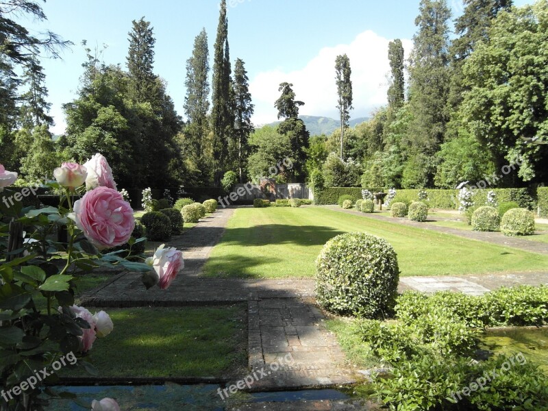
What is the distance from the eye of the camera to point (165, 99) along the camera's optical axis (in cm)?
3638

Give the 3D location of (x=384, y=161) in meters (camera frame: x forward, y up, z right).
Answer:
(37.84, 4.70, 11.77)

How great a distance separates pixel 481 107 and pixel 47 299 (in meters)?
26.3

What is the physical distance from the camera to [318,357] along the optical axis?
3.74 m

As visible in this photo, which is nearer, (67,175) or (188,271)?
(67,175)

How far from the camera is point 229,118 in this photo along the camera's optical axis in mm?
36344

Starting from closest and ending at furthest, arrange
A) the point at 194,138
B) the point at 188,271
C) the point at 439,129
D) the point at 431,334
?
the point at 431,334, the point at 188,271, the point at 439,129, the point at 194,138

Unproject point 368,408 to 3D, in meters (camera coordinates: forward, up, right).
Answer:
(2.88, -1.64, 0.76)

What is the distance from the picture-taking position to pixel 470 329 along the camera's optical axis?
411cm

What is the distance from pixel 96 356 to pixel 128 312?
151 cm

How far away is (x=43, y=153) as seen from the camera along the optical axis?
23.4 m

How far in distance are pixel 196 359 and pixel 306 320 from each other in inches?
66.6

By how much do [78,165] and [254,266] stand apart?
7.22m

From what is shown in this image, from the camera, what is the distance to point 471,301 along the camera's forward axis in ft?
15.2

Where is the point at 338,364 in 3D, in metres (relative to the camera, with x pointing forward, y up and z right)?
(3.61, -1.61, 0.65)

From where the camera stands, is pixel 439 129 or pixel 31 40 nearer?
pixel 31 40

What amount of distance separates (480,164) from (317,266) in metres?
27.0

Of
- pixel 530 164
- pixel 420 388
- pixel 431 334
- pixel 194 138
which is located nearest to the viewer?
pixel 420 388

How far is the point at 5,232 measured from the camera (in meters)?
1.21

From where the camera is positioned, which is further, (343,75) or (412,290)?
(343,75)

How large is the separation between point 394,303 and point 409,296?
0.38m

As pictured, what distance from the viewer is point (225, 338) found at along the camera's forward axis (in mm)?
4289

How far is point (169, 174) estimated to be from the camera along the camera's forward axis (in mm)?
32156
